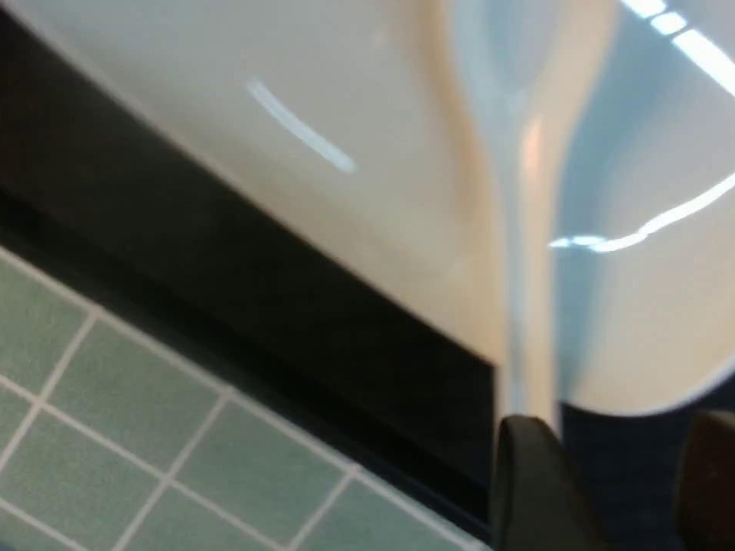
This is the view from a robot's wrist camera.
**Which one is less deep in the scene, point (365, 148) or point (73, 431)?**
Point (365, 148)

**Which is nearer in depth, point (426, 103) or point (323, 464)?**
Point (426, 103)

**In this picture, how far from the camera is point (295, 27)?**
About 0.194 metres

**How far does point (365, 148) sit from point (426, 103)?**
About 0.021 metres

